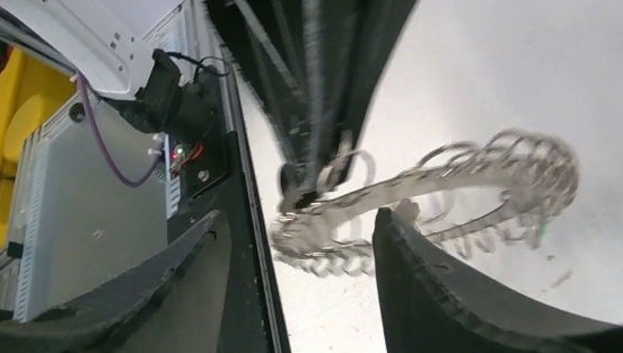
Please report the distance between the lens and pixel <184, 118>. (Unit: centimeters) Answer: It's roughly 61.4 centimeters from the lens.
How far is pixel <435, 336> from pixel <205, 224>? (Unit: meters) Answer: That's roughly 0.068 meters.
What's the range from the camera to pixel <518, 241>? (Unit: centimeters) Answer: Pixel <518, 241> sits about 35.6 centimeters away.
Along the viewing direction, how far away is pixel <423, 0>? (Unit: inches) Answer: That's 19.9 inches.
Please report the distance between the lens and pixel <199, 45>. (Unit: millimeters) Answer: Depth: 743 millimeters.
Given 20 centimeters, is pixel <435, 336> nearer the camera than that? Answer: yep
